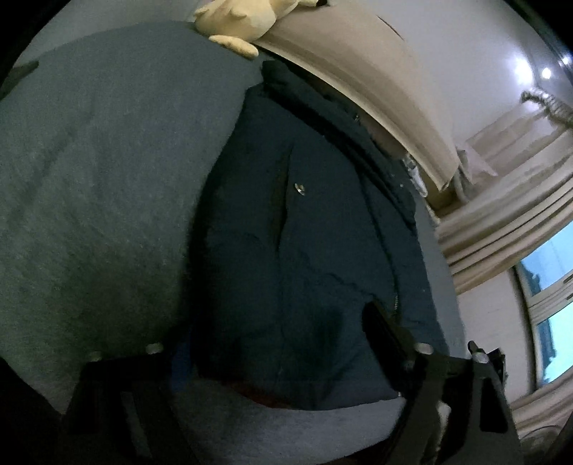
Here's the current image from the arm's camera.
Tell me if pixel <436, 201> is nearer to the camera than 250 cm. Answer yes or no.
yes
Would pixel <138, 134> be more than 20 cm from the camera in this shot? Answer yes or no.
no
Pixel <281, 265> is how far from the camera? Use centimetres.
approx. 14.6 cm
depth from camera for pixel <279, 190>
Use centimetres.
approx. 18.1 cm
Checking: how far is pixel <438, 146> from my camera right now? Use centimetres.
approx. 64.7 cm
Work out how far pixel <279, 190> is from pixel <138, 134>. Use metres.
approx. 0.129 m
